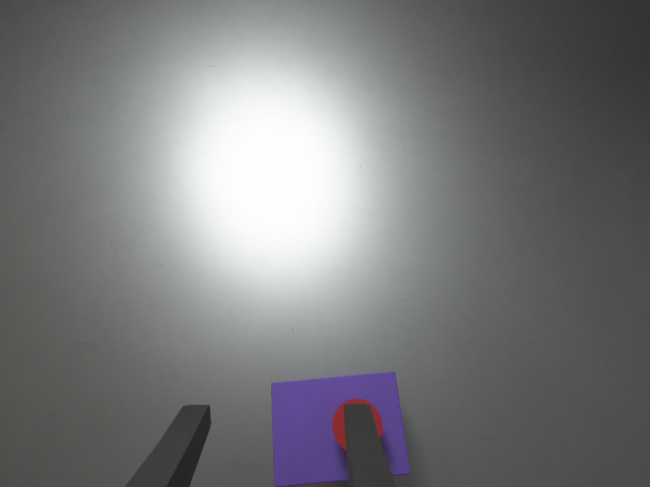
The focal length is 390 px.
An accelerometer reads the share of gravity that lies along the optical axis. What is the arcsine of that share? 66°.
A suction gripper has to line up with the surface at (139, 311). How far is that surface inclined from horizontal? 0°.
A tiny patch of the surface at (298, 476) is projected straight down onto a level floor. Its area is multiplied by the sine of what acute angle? 90°.
